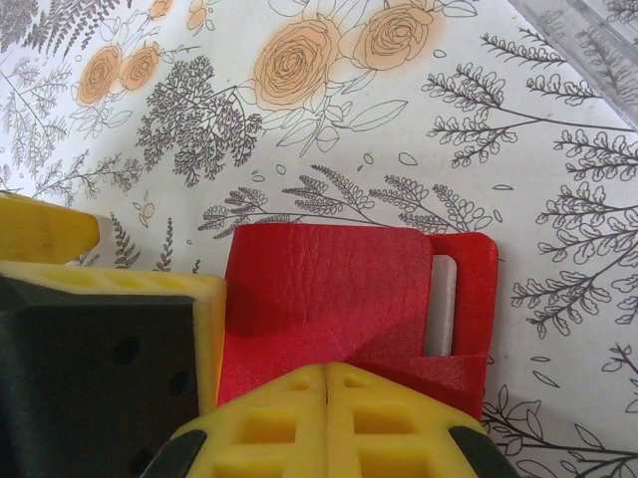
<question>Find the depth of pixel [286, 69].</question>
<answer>Roughly 0.142 metres.</answer>
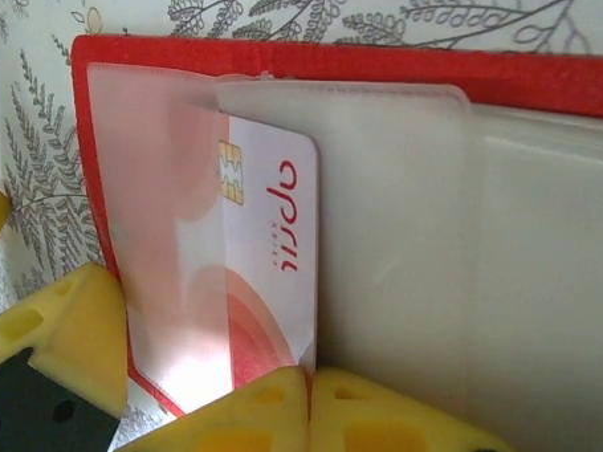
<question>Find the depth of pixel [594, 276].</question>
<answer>Roughly 0.062 metres.</answer>
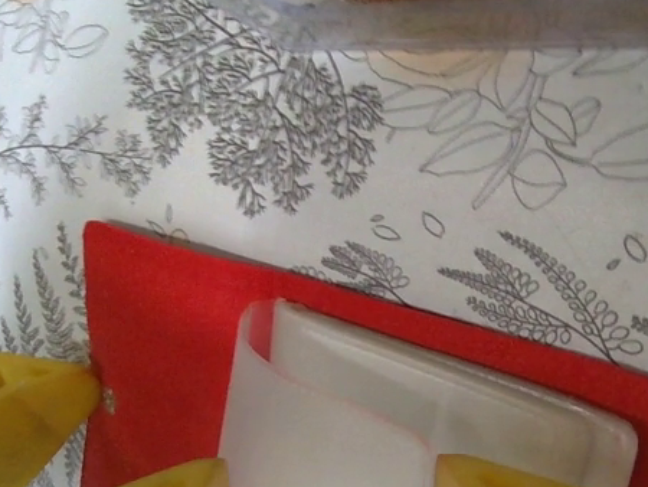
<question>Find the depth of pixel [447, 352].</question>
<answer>Roughly 0.107 metres.</answer>
